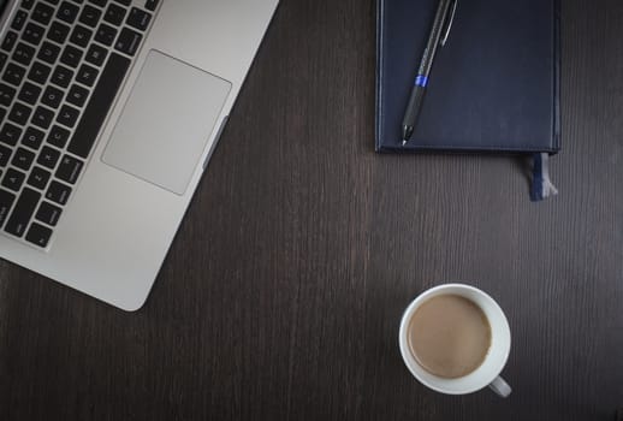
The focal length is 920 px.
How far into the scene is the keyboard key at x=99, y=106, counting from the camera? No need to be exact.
0.78m.
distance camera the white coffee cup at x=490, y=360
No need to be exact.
0.76m.
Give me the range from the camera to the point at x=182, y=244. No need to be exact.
0.79m.
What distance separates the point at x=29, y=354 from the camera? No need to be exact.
0.78m.
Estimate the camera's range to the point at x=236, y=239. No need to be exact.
0.80m.
